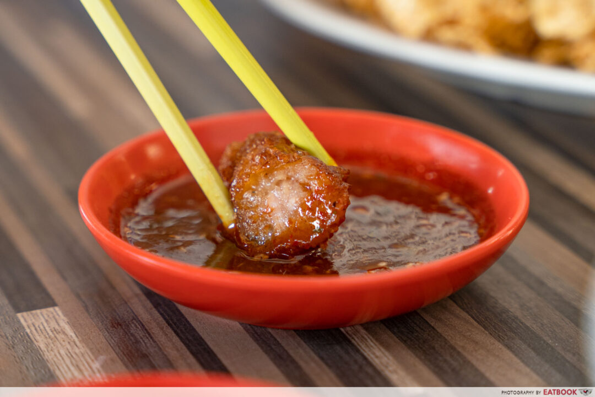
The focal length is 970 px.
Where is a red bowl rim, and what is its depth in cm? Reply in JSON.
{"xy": [310, 282], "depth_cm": 18.3}
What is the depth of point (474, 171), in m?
0.242
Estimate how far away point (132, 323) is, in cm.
20.8
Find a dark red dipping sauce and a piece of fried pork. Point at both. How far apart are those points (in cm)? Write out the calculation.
Dark red dipping sauce: pixel (351, 250), depth ≈ 20.9 cm
Piece of fried pork: pixel (282, 196), depth ≈ 20.5 cm
Gap in the image plane ≈ 1.9 cm
Depth gap = 20.9 - 20.5 = 0.4 cm
Total distance = √(gap in the image plane² + depth gap²) = √(1.9² + 0.4²) = 1.9 cm
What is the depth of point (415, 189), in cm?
24.2
